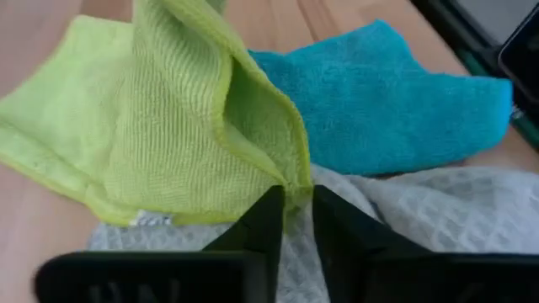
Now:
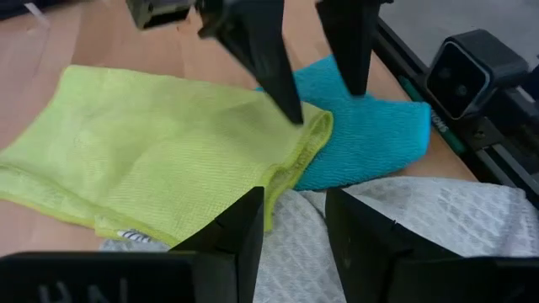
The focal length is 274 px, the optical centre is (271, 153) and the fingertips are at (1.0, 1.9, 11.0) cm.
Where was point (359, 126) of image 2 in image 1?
[414, 103]
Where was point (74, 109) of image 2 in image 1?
[79, 63]
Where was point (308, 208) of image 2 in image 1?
[358, 195]
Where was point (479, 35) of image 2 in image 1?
out of view
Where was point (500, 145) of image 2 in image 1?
out of view
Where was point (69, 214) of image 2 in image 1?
[60, 184]
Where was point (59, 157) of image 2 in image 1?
[57, 119]
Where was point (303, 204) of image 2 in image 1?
[352, 191]
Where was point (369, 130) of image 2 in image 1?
[427, 108]
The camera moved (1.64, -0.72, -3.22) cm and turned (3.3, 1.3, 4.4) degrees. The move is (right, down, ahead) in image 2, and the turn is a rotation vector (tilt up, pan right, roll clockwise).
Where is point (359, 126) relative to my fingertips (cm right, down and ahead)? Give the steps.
In image 1: (414, 103)
Lens distortion: small
With the camera's turn undone = (414, 103) rotated by (-3.3, -1.3, -4.4) degrees = (401, 109)
Disparity in x = 401 − 359 = 42 px
Pixels from centre = 401 − 271 = 130 px
Depth = (focal length × move right − pixels from centre × move ahead) / disparity = (274 × 1.64 − 130 × (-3.22)) / 42 = (449.36 − (-418.6)) / 42 = 867.96 / 42 = 20.7 cm
Right of the camera = (x − centre x) × depth / focal length = (359 − 271) × 20.7 / 274 = 6.6 cm
Down from the camera = (y − centre y) × depth / focal length = (126 − 153) × 20.7 / 274 = -2.0 cm
From the fingertips = (right, down, depth) − fingertips = (6.6, -2.0, 20.7) − (1.0, 1.9, 11.0) = (5.6, -3.9, 9.7) cm
Would closing now pinch that exact spot? no
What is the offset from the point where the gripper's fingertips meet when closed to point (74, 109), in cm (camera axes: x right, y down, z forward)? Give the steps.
In image 1: (79, 63)
Lens distortion: small
With the camera's turn undone = (79, 63) rotated by (-3.3, -1.3, -4.4) degrees = (67, 94)
Disparity in y = 94 − 109 = -15 px
Pixels from centre = 94 − 153 = -59 px
Depth = (focal length × move down − pixels from centre × move ahead) / disparity = (274 × (-0.72) − (-59) × (-3.22)) / (-15) = (-197.28 − 189.98) / (-15) = -387.26 / (-15) = 25.8 cm
Right of the camera ≈ -18.9 cm
Down from the camera ≈ -4.2 cm
From the fingertips = (right, down, depth) − fingertips = (-18.9, -4.2, 25.8) − (1.0, 1.9, 11.0) = (-19.9, -6.1, 14.8) cm
Would closing now pinch that exact spot? no
